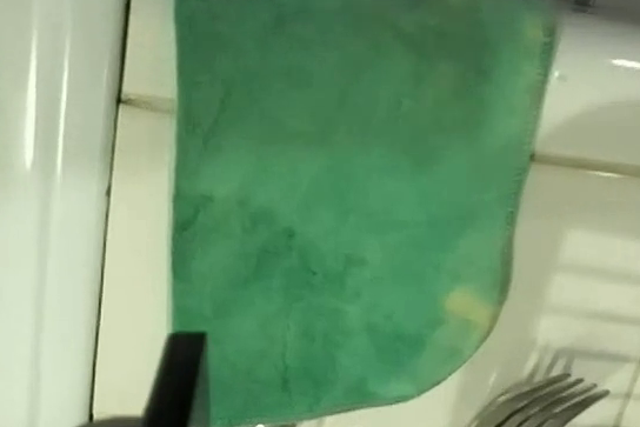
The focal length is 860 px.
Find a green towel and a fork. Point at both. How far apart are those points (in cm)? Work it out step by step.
Green towel: pixel (368, 38), depth ~ 24.3 cm
Fork: pixel (515, 426), depth ~ 31.2 cm
Gap across the image ~ 13.7 cm
Depth gap = 31.2 - 24.3 = 6.9 cm
Distance = sqrt(gap across the image**2 + depth gap**2) = sqrt(13.7**2 + 6.9**2) = 15.3 cm
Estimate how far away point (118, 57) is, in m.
0.24
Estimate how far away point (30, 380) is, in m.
0.29
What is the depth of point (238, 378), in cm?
28.2
